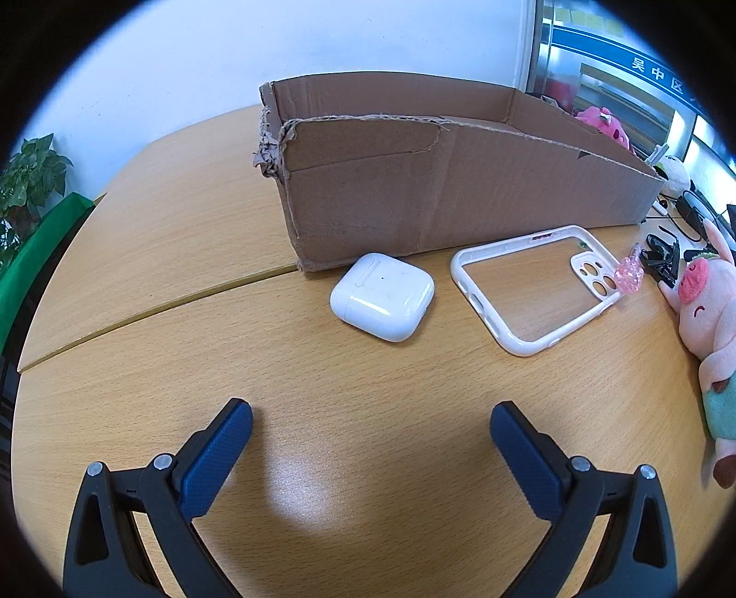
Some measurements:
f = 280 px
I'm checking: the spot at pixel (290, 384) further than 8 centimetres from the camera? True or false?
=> True.
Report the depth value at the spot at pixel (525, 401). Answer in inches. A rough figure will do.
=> Around 5 inches.
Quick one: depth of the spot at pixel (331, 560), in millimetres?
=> Around 93 millimetres.
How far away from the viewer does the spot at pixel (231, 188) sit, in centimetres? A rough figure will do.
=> Around 27 centimetres.
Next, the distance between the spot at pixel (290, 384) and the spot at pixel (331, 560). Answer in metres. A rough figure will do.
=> Around 0.09 metres.
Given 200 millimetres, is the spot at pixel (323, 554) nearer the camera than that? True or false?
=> True.
